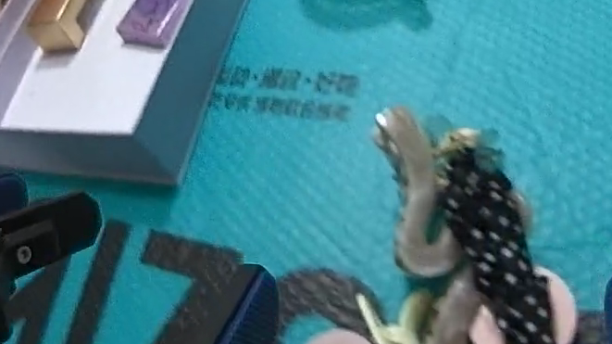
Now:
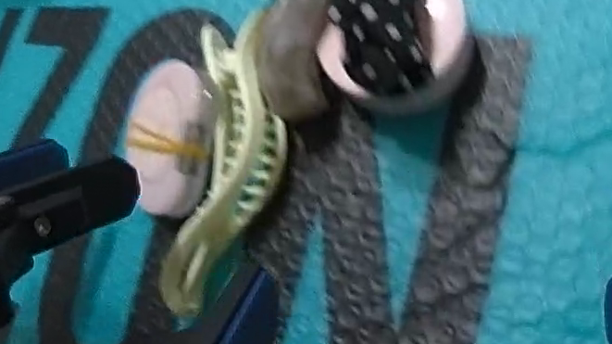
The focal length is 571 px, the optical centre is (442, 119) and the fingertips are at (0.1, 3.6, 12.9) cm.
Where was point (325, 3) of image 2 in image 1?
[478, 302]
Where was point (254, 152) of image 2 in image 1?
out of view
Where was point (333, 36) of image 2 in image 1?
[487, 328]
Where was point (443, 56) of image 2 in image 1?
[564, 338]
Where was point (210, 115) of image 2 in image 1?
out of view
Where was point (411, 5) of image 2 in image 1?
[551, 314]
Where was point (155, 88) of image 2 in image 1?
out of view
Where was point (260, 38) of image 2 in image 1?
[429, 323]
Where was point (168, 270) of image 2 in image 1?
out of view
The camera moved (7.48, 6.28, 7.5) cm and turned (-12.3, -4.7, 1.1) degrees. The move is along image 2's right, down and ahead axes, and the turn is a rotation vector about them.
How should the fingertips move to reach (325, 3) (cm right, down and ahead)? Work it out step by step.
Same point in image 1: (478, 302)
Lens distortion: small
Corrected for the turn = (478, 302) rotated by (12.3, 4.7, -1.1) degrees = (525, 173)
Disparity in x = 525 − 325 = 200 px
Pixels from centre = 525 − 442 = 83 px
Depth = (focal length × move right − pixels from centre × move ahead) ÷ disparity = (571 × 7.48 − 83 × 7.5) ÷ 200 = (4271.08 − 622.5) ÷ 200 = 3648.58 ÷ 200 = 18.2 cm
Right of the camera = (x − centre x) × depth ÷ focal length = (325 − 442) × 18.2 ÷ 571 = -3.7 cm
Down from the camera = (y − centre y) × depth ÷ focal length = (3 − 119) × 18.2 ÷ 571 = -3.7 cm
From the fingertips = (right, down, depth) − fingertips = (-3.7, -3.7, 18.2) − (0.1, 3.6, 12.9) = (-3.8, -7.3, 5.3) cm
Between the fingers? no
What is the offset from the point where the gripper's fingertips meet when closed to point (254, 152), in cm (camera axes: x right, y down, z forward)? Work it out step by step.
Same point in image 1: out of view, so can't triangulate
Depth by eye ≈ 17.3 cm
Right of the camera ≈ -5.9 cm
Down from the camera ≈ 1.0 cm
From the fingertips = (right, down, depth) − fingertips = (-5.9, 1.0, 17.3) − (0.1, 3.6, 12.9) = (-6.0, -2.6, 4.4) cm
Between the fingers? no
